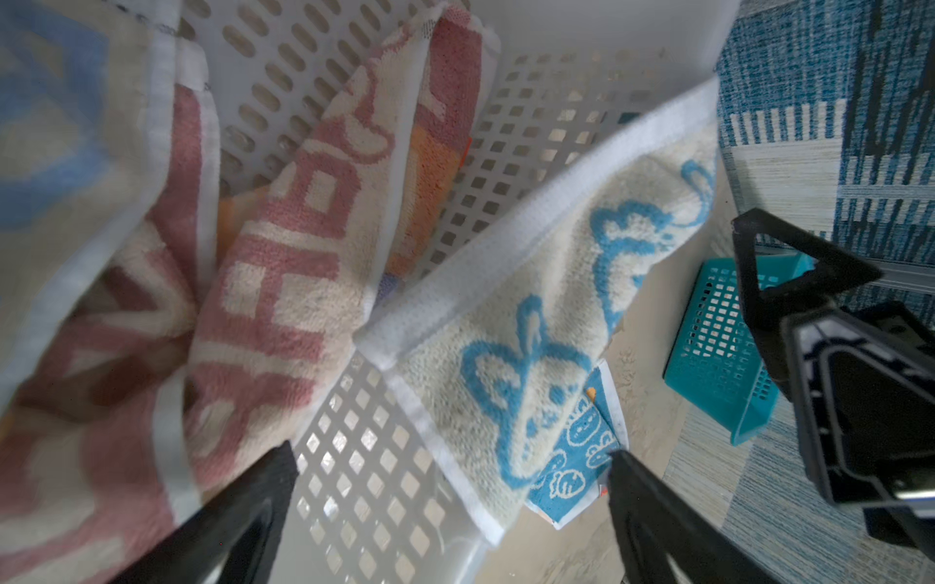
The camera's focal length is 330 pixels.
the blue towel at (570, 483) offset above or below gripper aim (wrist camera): down: 11.2 inches
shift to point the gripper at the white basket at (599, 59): right: 2.8 inches and up: 4.2 inches
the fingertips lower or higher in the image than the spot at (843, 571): higher
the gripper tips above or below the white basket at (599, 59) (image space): below
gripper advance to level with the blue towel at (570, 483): 7.2 inches
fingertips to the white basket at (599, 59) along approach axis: 4.6 inches
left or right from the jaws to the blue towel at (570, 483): right
